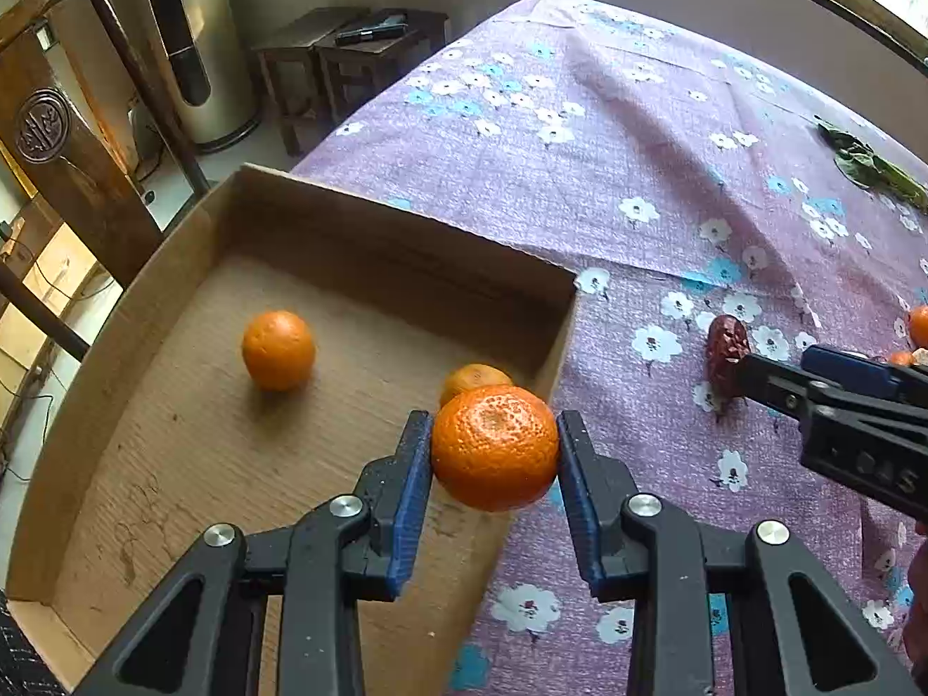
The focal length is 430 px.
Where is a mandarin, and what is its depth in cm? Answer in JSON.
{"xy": [495, 446], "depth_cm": 10.2}
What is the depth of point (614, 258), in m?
0.247
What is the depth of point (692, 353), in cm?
21.7
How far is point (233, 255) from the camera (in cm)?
22.0
